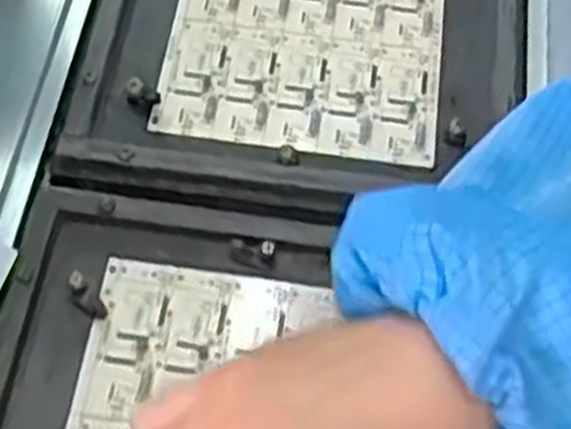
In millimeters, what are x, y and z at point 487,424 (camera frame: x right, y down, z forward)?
(59, 60, 277)

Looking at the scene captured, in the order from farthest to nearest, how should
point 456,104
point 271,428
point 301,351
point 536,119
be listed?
point 456,104 > point 536,119 > point 301,351 > point 271,428

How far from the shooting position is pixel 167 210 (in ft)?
1.308

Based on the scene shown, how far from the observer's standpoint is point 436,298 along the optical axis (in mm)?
284

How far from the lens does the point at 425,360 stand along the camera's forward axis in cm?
28.1

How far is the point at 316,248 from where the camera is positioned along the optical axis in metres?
0.393

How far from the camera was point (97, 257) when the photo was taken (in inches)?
15.52

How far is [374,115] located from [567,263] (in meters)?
0.162

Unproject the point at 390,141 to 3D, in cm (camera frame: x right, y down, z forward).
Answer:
(4.8, -3.3, 42.1)

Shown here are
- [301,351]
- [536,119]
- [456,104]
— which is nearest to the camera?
[301,351]

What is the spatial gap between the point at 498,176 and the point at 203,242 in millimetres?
125

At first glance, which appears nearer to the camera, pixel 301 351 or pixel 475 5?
pixel 301 351

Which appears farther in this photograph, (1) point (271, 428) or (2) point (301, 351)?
(2) point (301, 351)

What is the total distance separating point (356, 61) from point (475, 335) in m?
0.202

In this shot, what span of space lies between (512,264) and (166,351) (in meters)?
0.159

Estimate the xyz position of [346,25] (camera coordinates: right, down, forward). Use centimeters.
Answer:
(3.0, -9.2, 45.0)

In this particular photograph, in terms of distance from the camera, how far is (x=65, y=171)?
0.410 m

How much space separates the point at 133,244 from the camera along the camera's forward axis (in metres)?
0.398

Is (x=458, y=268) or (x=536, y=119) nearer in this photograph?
(x=458, y=268)

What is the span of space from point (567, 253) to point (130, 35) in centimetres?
24.3

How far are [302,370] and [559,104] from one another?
0.166 meters

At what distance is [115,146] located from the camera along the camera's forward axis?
0.405 m

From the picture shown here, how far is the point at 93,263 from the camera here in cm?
39.2
